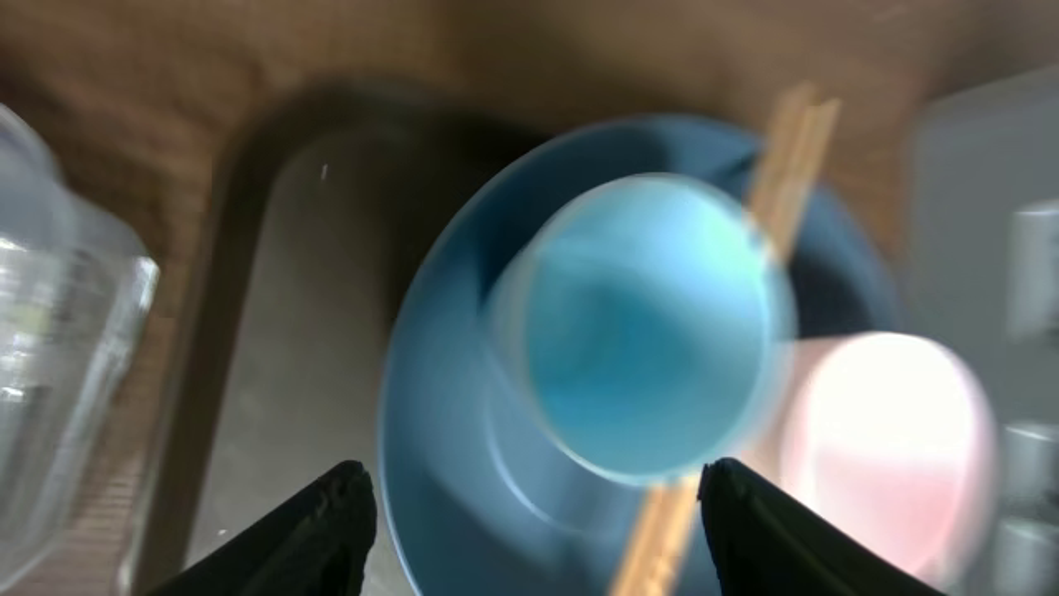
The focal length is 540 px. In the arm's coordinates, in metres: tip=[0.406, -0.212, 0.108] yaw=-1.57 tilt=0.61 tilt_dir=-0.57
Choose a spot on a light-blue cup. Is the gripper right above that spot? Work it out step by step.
Light-blue cup: at (667, 374)
Where the gripper would land: (432, 408)
Offset right in the picture ≈ 0.067 m
Offset up in the picture ≈ 0.013 m
Picture right, in the arm's axes = (cos(yaw), sin(yaw)) = (cos(-1.57), sin(-1.57)) = (0.001, -1.000)
Picture up, in the arm's axes = (-sin(yaw), cos(yaw)) = (1.000, 0.001)
Move = offset right × picture right + offset up × picture up = 0.067 × (0.001, -1.000) + 0.013 × (1.000, 0.001) = (0.013, -0.067) m
New position = tip + move = (0.406, -0.212) + (0.013, -0.067) = (0.419, -0.279) m
Distance to move = √(0.013² + (-0.067)²) = 0.068 m
Lined up (within 0.02 m)? 0.068 ≥ 0.02, so no
